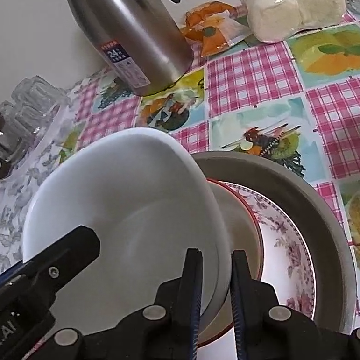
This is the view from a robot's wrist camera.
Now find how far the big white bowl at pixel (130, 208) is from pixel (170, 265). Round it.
Roughly 4 cm
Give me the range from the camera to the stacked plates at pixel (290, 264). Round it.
Roughly 18 cm
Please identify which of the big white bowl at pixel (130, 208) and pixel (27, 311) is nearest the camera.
Pixel (27, 311)
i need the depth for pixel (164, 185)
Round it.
Roughly 16 cm
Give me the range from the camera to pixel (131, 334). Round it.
Roughly 7 cm
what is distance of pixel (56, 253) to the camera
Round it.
Roughly 12 cm
